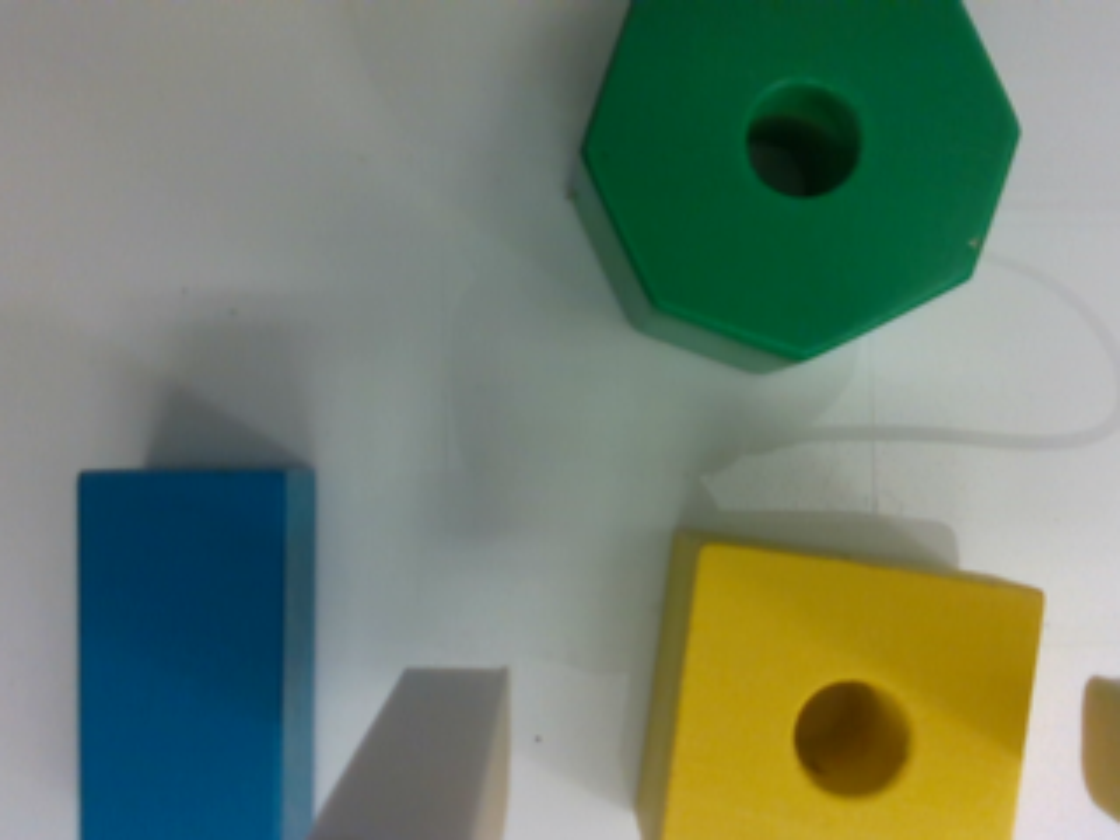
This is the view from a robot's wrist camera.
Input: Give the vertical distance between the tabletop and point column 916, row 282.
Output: About 3.0cm
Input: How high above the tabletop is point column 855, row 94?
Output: About 2.9cm
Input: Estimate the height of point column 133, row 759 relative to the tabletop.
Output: About 2.8cm
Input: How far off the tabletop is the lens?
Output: About 18.3cm
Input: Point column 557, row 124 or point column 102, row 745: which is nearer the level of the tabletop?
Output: Point column 557, row 124
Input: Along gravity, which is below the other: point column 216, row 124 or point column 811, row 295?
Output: Point column 216, row 124
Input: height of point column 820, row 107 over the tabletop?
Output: About 2.4cm
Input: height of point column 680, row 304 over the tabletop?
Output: About 2.9cm
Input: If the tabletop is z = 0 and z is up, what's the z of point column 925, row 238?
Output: About 3.0cm
